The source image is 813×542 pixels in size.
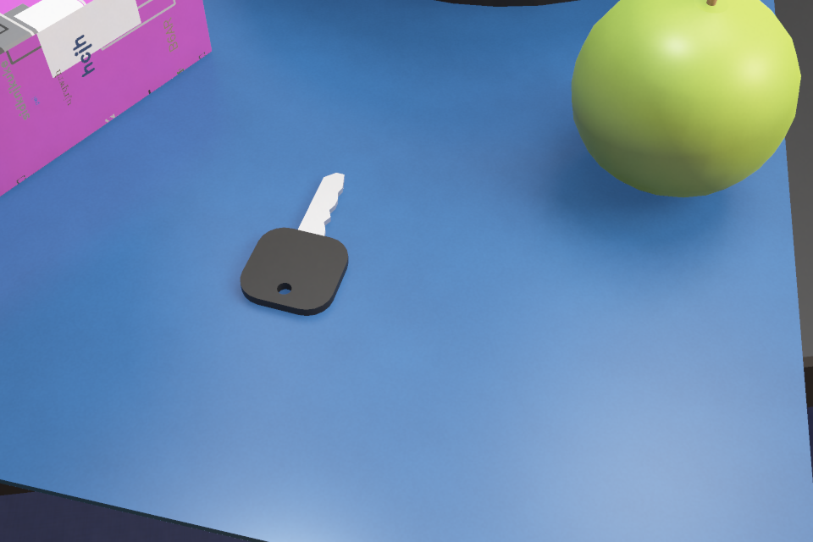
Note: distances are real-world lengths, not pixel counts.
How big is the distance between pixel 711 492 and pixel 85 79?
21.1 cm

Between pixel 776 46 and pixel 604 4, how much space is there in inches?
4.43

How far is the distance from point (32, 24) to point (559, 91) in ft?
0.545

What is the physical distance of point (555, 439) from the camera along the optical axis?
21.1cm

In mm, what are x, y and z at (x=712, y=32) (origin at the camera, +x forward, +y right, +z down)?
(223, 79, -62)

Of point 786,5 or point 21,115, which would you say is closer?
point 21,115

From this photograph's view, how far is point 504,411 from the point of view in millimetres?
216

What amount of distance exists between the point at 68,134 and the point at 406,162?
0.105 metres

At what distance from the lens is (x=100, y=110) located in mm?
273

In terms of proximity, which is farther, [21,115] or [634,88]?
[21,115]

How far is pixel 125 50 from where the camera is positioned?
10.62 inches

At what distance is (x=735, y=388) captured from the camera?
0.727 feet

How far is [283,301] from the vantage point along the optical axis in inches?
9.13

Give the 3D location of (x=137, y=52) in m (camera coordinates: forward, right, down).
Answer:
(0.274, -0.086, -0.070)

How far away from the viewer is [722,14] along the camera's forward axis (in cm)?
22.6

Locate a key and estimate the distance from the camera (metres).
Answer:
(299, 260), 0.241 metres

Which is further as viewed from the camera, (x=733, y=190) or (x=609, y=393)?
(x=733, y=190)

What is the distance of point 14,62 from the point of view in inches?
9.39
